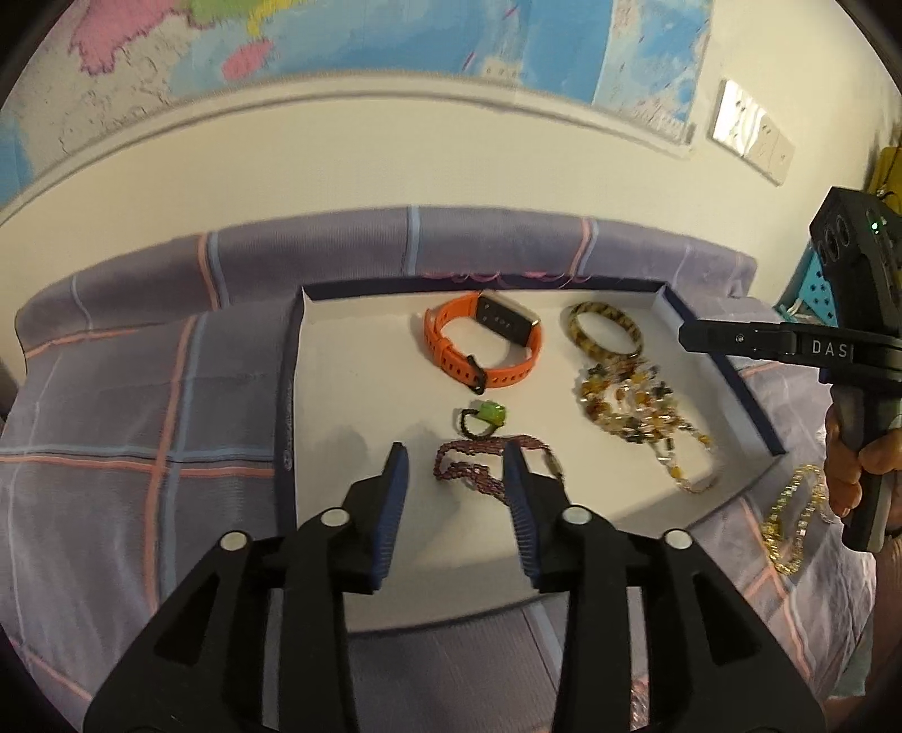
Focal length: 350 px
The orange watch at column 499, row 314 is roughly 2.7 inches across.
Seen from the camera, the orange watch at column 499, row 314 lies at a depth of 8.5 inches.
